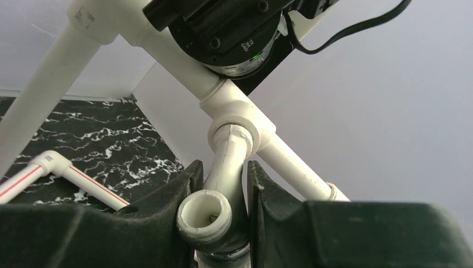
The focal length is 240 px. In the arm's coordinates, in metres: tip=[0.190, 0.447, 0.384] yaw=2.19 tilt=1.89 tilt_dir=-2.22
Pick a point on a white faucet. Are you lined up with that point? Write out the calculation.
White faucet: pixel (204, 214)
Where the gripper would land if lowered vertically: (224, 165)
Gap right in the image ~ -0.013 m
Gap up in the image ~ -0.056 m
Image right, in the arm's axes = (cos(yaw), sin(yaw)) = (cos(2.19), sin(2.19)) = (-0.580, 0.814)
Image up, in the arm's axes = (-sin(yaw), cos(yaw)) = (-0.814, -0.580)
Move = gap right * image right + gap up * image up = -0.013 * (-0.580, 0.814) + (-0.056) * (-0.814, -0.580) = (0.053, 0.022) m
Target = tip + move = (0.190, 0.447) + (0.053, 0.022) = (0.243, 0.469) m
Length of the move = sqrt(0.053**2 + 0.022**2) = 0.057 m
Lined up (within 0.02 m)? 0.057 >= 0.02, so no
